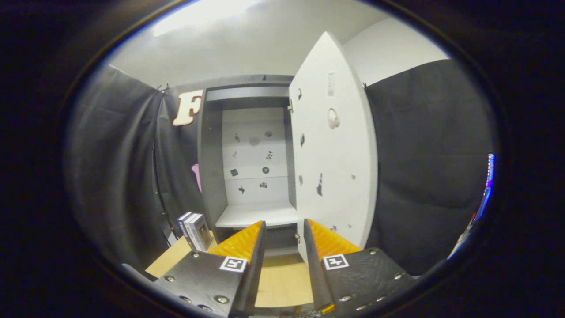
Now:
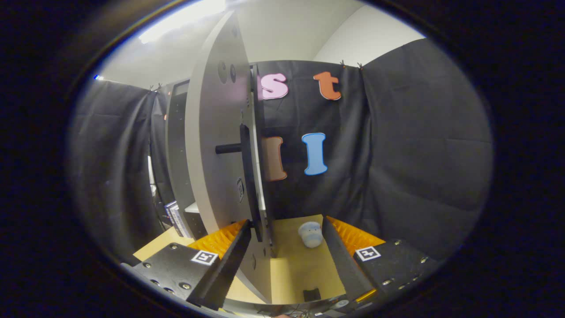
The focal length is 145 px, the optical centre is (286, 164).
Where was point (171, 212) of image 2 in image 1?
[185, 225]
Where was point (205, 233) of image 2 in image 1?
hidden
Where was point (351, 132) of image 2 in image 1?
hidden
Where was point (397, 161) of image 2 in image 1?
[395, 174]
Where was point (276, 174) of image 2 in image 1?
hidden
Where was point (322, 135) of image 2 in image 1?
hidden
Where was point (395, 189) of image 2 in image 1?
[394, 197]
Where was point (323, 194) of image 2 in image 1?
hidden
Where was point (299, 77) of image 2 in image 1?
hidden
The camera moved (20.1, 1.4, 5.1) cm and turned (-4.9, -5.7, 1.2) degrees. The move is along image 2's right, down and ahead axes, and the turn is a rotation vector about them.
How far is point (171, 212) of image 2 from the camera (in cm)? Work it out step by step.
Same point in image 1: (185, 225)
Lens distortion: too large to triangulate
Depth by eye ≈ 61.8 cm
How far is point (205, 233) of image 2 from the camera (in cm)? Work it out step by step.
Same point in image 1: hidden, so can't triangulate
Depth by eye ≈ 57.7 cm
